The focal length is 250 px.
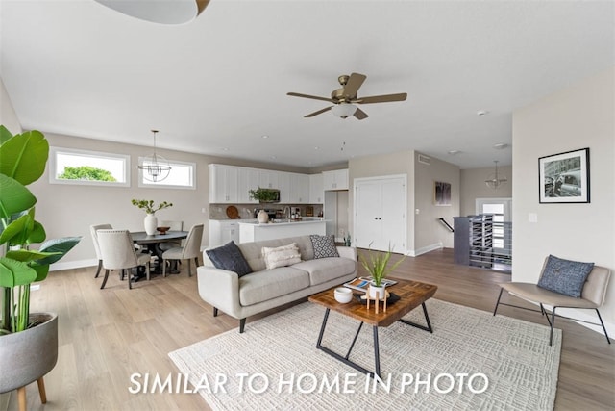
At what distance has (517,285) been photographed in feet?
9.20

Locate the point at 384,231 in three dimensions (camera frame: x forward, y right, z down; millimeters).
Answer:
(6996, 2125, 713)

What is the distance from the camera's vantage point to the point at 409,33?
2041 millimetres

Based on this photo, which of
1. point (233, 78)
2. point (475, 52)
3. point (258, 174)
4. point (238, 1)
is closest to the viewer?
point (238, 1)

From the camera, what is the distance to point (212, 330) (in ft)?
8.70

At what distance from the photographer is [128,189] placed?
5.68 metres

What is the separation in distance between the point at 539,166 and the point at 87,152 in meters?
7.71

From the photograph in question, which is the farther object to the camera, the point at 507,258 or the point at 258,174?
the point at 258,174

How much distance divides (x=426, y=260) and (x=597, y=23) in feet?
15.8

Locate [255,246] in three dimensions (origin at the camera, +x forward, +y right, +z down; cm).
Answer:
(345, -71, 56)

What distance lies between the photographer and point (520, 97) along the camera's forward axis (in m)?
3.27

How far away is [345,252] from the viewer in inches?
156

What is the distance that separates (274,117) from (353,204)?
429 centimetres

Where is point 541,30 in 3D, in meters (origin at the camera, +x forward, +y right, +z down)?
(2.01, 1.85, -1.38)

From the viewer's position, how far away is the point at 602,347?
2.30 metres

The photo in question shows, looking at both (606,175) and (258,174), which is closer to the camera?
(606,175)

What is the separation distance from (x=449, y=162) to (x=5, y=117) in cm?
960

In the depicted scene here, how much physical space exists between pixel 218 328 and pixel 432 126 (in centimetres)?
453

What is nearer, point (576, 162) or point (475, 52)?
point (475, 52)

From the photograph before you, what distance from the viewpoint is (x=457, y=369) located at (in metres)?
2.01

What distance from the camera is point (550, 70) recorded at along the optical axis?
2619 mm

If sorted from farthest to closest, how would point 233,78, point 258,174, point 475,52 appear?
1. point 258,174
2. point 233,78
3. point 475,52

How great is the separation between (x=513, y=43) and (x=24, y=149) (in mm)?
3529
